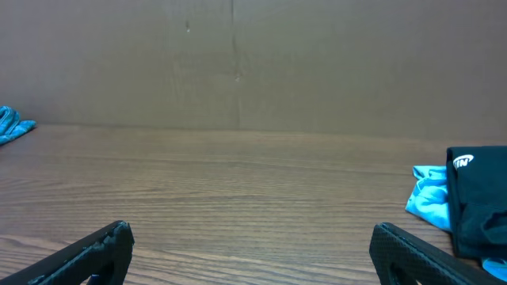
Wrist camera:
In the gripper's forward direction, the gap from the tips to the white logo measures 23.9 centimeters.
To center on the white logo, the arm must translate right.
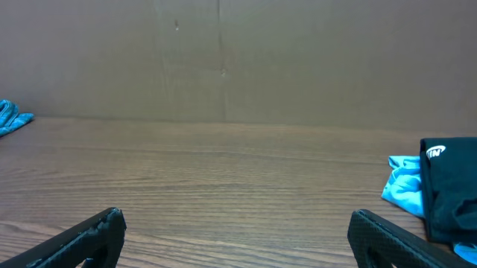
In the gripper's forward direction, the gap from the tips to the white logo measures 23.9 centimeters.
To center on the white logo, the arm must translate right.
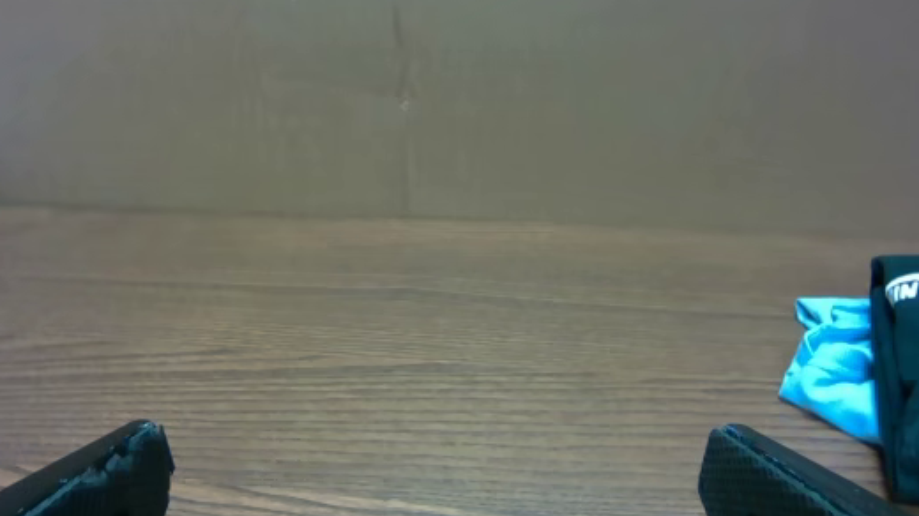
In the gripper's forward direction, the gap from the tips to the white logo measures 23.9 centimeters.
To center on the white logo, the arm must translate right.
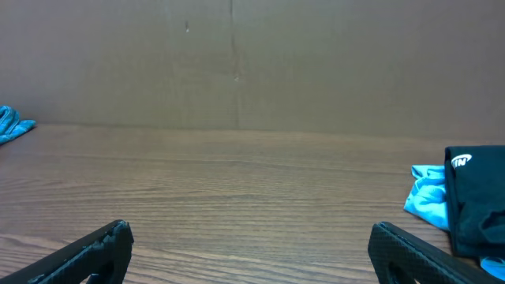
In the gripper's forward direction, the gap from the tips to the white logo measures 23.9 centimeters.
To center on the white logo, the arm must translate right.
